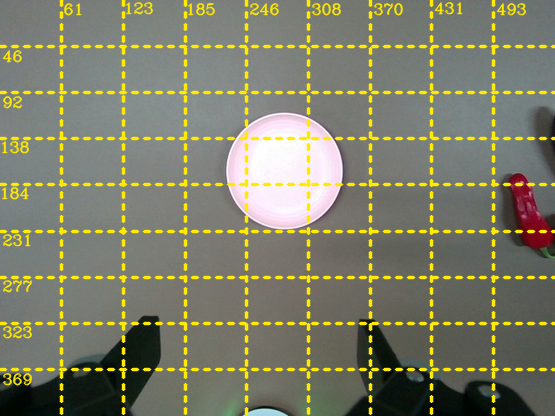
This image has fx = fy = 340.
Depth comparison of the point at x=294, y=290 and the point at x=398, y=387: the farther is the point at x=294, y=290.
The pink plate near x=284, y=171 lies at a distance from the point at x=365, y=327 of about 46.0cm.
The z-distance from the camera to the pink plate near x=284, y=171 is 58.6cm.
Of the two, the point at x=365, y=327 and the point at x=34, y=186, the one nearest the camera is the point at x=365, y=327.
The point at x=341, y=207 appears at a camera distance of 60.1cm.
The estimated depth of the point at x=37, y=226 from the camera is 64.3cm.
